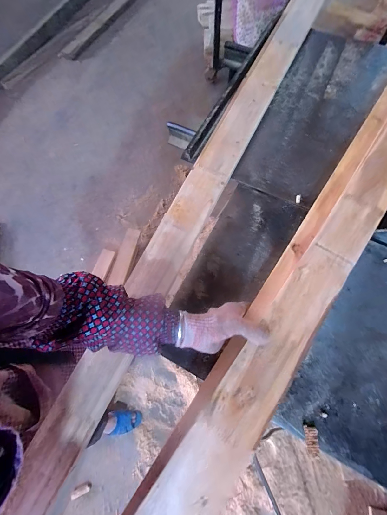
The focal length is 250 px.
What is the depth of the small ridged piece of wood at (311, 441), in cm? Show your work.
Edges: (310, 425), (314, 458)
Physical size ≈ 5.4 cm
Size in pixels = sqrt((314 - 310)^2 + (458 - 425)^2) = 33 px
Distance from the camera = focal length * physical size / size in pixels = 250 * 5.4 / 33 = 40.9 cm
